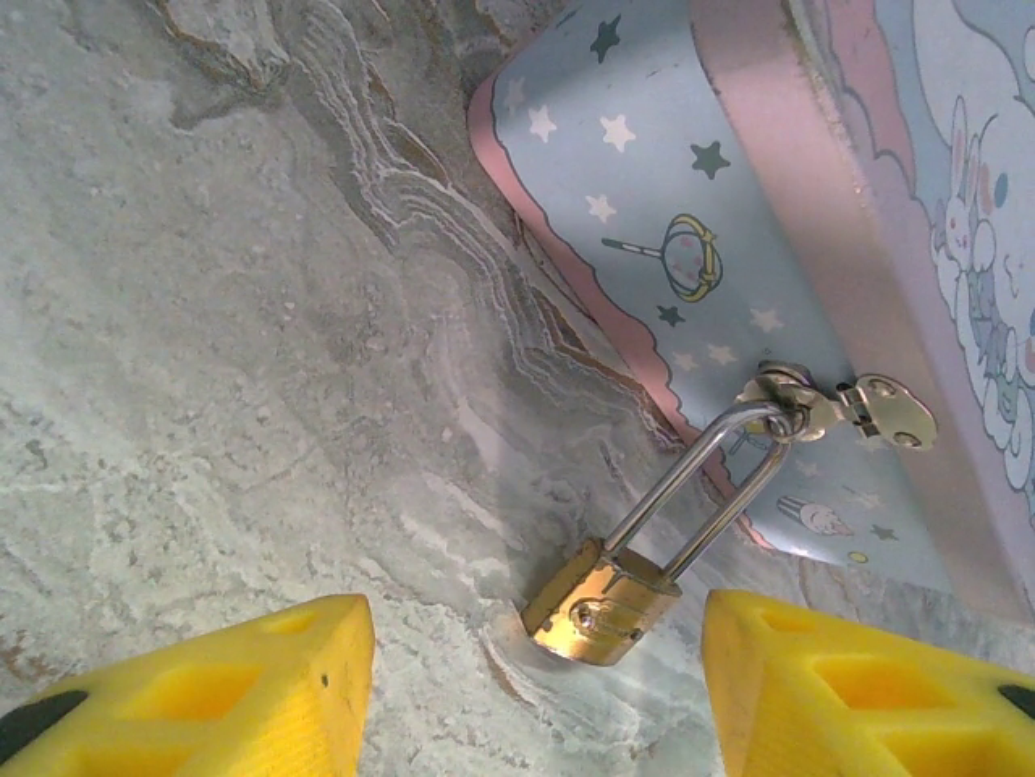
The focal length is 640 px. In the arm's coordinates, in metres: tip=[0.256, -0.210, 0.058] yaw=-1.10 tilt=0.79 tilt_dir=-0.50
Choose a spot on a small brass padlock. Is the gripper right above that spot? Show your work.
Small brass padlock: pixel (602, 604)
Where the gripper would land: (391, 558)
Offset right in the image ≈ 0.041 m
Offset up in the image ≈ -0.013 m
Image right, in the arm's axes = (cos(yaw), sin(yaw)) = (cos(-1.10), sin(-1.10)) = (0.454, -0.891)
Image up, in the arm's axes = (-sin(yaw), cos(yaw)) = (0.891, 0.454)
Move = offset right · image right + offset up · image up = 0.041 · (0.454, -0.891) + (-0.013) · (0.891, 0.454) = (0.007, -0.042) m
Goal = tip + move = (0.256, -0.210) + (0.007, -0.042) = (0.263, -0.252) m
Distance to move = √(0.007² + (-0.042)²) = 0.043 m
Lined up (within 0.02 m)? 0.043 ≥ 0.02, so no
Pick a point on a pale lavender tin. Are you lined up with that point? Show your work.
Pale lavender tin: pixel (712, 212)
Where the gripper would land: (391, 558)
Offset right in the image ≈ 0.035 m
Offset up in the image ≈ 0.065 m
Image right, in the arm's axes = (cos(yaw), sin(yaw)) = (cos(-1.10), sin(-1.10)) = (0.454, -0.891)
Image up, in the arm's axes = (-sin(yaw), cos(yaw)) = (0.891, 0.454)
Move = offset right · image right + offset up · image up = 0.035 · (0.454, -0.891) + 0.065 · (0.891, 0.454) = (0.074, -0.002) m
Goal = tip + move = (0.256, -0.210) + (0.074, -0.002) = (0.330, -0.212) m
Distance to move = √(0.074² + (-0.002)²) = 0.074 m
Lined up (within 0.02 m)? 0.074 ≥ 0.02, so no
